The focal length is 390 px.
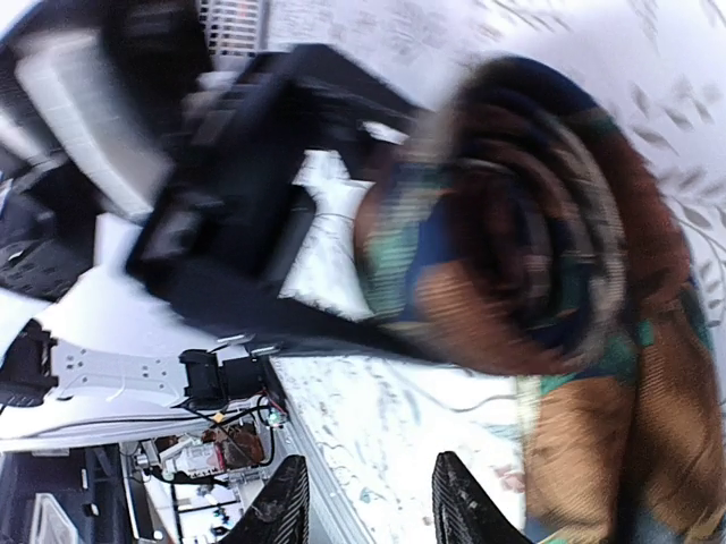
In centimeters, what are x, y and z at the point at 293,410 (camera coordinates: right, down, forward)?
(-8.9, 17.7, 45.6)

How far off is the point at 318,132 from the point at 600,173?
10.4cm

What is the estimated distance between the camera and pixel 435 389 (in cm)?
18.0

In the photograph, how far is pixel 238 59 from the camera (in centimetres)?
39.8

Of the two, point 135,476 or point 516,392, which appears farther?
point 135,476

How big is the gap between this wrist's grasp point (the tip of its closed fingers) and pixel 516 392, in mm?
68

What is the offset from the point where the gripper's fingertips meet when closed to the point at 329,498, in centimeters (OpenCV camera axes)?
(-4.0, 19.8, 27.8)

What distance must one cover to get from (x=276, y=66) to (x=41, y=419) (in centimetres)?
88.6

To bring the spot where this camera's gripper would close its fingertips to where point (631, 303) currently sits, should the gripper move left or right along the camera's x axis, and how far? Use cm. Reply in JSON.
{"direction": "right", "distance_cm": 6.5}

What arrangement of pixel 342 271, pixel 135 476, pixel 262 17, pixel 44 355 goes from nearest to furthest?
pixel 342 271 → pixel 44 355 → pixel 262 17 → pixel 135 476

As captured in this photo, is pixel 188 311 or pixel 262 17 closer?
pixel 188 311

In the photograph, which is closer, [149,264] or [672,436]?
[672,436]

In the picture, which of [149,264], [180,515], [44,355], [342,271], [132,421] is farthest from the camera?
[180,515]

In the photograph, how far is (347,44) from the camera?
8.77 inches

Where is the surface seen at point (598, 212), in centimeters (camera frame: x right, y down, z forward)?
(5.7, -1.4, 8.3)

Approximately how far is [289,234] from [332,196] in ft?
0.408

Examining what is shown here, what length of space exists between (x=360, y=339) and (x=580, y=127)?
83mm

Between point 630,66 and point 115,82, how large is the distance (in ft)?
0.407

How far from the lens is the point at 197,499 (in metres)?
3.458

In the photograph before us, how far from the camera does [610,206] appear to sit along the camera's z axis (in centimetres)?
8.2

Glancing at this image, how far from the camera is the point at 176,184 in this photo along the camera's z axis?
108mm

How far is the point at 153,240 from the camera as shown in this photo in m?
0.110

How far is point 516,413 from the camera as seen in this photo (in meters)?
0.132

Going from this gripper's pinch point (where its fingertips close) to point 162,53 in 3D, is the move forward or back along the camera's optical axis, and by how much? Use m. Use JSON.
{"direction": "back", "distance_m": 0.022}

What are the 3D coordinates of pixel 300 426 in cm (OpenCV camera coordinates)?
(-7.8, 19.0, 43.7)

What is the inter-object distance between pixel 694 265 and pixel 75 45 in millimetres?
138

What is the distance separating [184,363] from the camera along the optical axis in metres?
0.490
